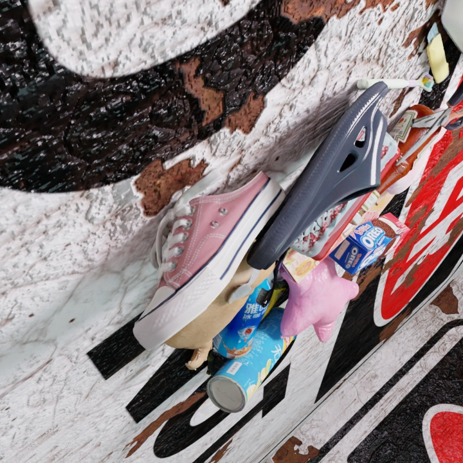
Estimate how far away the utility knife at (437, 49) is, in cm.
81.8
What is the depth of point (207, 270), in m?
0.556
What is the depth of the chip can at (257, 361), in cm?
99.3
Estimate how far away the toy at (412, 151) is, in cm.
98.0
